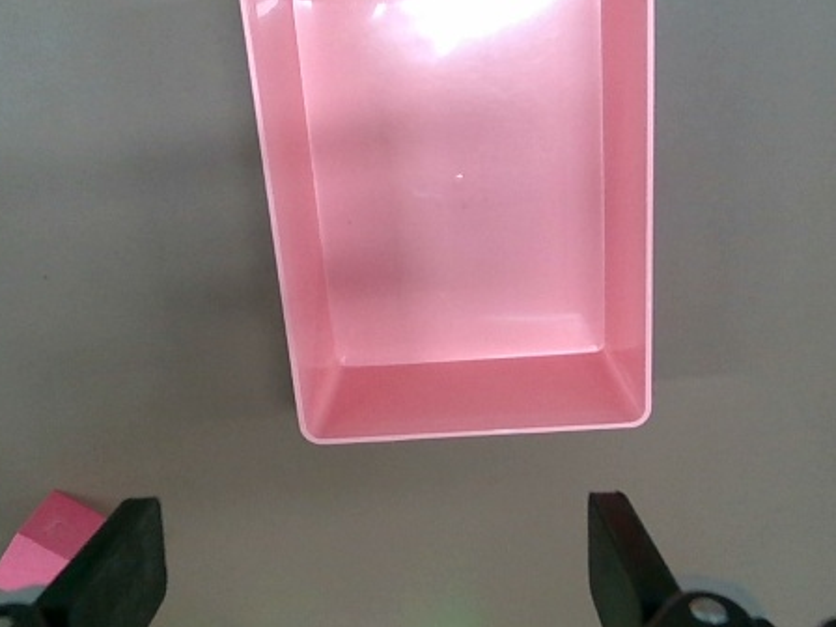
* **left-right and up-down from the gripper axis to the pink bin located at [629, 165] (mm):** 151 to the right, 73 up
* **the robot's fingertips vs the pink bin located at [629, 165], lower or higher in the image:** lower
